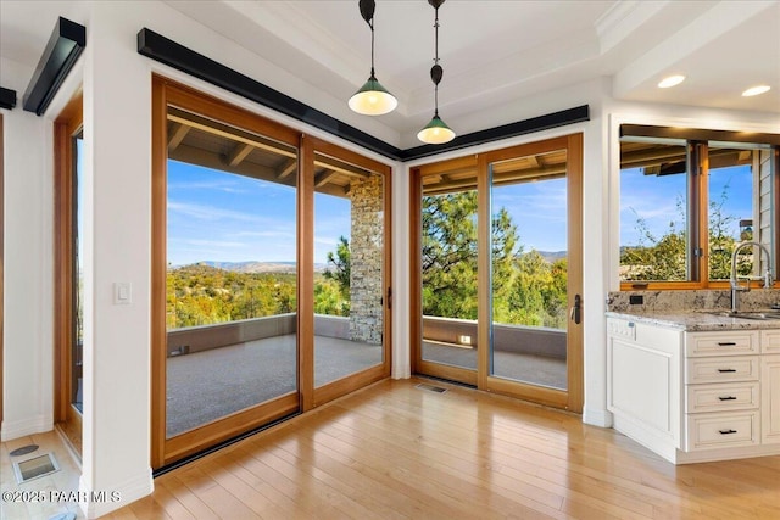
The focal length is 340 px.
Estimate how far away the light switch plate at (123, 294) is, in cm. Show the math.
Opposite edges: (122, 282), (122, 304)
Physical span ≈ 13.3 cm
Span in pixels = 304 - 282 = 22 px
Depth = focal length * physical span / span in pixels = 340 * 13.3 / 22 = 205.5 cm
